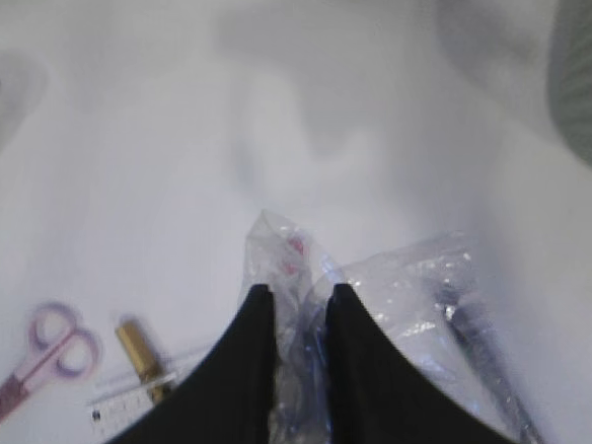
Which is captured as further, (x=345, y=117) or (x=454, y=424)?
(x=345, y=117)

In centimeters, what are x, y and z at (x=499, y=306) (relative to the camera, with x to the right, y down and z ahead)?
(12.9, 5.4, 32.0)

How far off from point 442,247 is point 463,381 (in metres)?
0.083

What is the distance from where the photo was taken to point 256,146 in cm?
32.4

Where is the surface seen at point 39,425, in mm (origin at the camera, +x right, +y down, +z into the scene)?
(-182, 144, 366)

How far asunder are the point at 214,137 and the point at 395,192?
12.4cm

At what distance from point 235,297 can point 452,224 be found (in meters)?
0.150

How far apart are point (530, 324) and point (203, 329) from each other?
0.699 ft

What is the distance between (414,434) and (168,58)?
307 millimetres

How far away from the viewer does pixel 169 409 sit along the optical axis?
2.84 inches

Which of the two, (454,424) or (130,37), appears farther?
(130,37)

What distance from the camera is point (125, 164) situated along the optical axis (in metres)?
0.336

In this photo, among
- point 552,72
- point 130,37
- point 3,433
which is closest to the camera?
point 552,72

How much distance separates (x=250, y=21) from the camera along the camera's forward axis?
313 millimetres

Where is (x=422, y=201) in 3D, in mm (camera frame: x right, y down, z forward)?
(81, -13, 317)

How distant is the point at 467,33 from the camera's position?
0.300 m

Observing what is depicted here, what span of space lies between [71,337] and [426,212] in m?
0.257

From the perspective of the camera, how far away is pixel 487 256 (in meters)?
0.317

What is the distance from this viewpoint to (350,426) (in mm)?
84

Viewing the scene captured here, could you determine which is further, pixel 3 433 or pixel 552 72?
pixel 3 433

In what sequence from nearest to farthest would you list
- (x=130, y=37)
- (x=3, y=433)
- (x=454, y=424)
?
(x=454, y=424) → (x=130, y=37) → (x=3, y=433)

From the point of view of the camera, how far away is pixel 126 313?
0.349m

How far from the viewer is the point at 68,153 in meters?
0.339
